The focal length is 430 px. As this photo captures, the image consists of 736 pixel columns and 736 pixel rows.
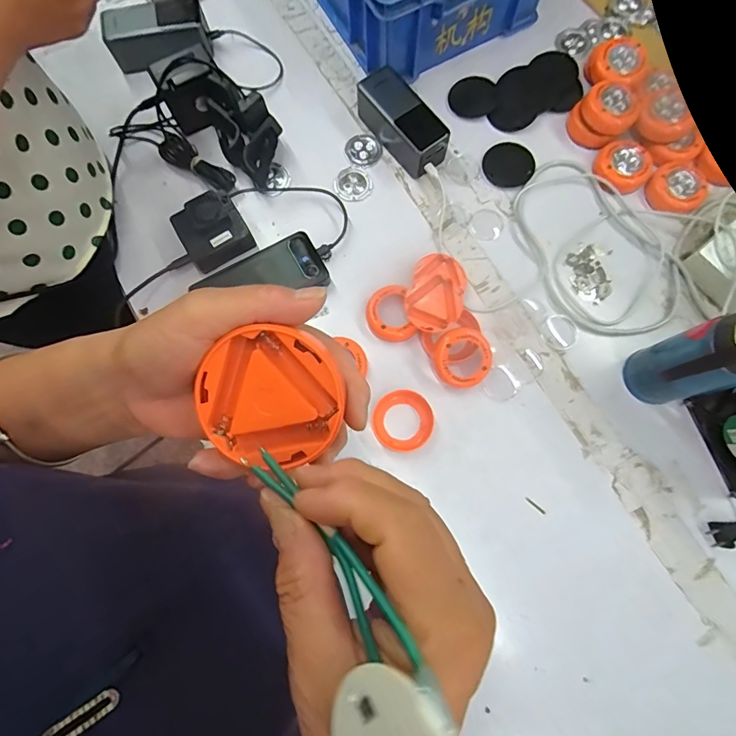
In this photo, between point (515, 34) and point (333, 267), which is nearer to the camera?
point (333, 267)

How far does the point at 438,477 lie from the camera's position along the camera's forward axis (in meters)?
0.47

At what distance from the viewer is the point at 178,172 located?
564 mm

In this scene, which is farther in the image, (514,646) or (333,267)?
(333,267)

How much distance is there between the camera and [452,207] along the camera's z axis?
547 millimetres

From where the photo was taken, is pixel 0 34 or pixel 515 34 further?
pixel 515 34

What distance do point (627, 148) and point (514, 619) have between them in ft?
1.89

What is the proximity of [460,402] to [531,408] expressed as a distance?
8.1 cm

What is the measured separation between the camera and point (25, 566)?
0.18m

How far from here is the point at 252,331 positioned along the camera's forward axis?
189 mm

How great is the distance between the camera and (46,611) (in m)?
0.18

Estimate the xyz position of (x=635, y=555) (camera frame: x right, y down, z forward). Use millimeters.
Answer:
(282, 198, 453)

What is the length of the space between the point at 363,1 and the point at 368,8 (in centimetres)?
1.1

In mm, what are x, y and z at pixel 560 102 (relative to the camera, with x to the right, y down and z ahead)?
(258, -354, 575)

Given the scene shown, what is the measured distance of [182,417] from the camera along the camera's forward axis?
219 millimetres

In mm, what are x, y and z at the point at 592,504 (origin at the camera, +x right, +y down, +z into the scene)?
(244, 148, 467)

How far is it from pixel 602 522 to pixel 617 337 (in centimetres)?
21.3

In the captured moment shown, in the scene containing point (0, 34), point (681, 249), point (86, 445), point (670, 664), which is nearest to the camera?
point (86, 445)

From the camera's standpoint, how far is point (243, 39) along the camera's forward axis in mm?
615

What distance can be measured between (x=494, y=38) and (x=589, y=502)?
2.078 feet

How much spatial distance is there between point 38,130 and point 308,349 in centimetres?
45.5

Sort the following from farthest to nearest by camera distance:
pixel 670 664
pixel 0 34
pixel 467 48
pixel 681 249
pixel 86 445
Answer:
1. pixel 467 48
2. pixel 681 249
3. pixel 670 664
4. pixel 0 34
5. pixel 86 445

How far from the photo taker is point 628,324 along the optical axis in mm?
510
